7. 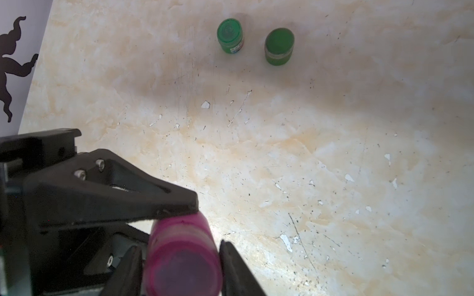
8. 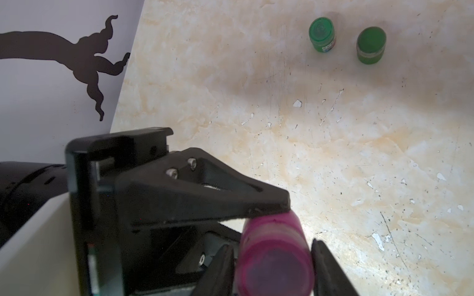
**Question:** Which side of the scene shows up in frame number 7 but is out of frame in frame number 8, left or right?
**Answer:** Right

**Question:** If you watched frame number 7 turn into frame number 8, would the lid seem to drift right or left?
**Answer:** Right

